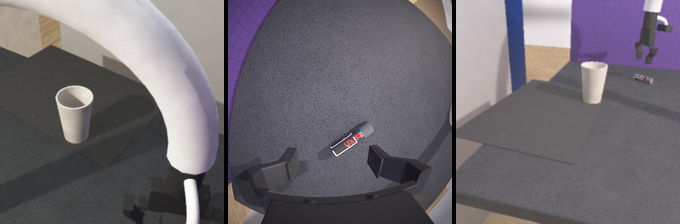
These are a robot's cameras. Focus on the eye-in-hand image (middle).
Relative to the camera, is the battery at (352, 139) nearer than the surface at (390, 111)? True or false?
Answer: True.
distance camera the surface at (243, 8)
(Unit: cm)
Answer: Close to 9.5 centimetres.
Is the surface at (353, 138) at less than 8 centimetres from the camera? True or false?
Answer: False.
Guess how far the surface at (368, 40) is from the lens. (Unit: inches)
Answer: It's 6.5 inches away.
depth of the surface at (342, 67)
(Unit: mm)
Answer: Around 167 millimetres.
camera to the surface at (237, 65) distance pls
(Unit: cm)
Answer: Close to 16.6 centimetres.
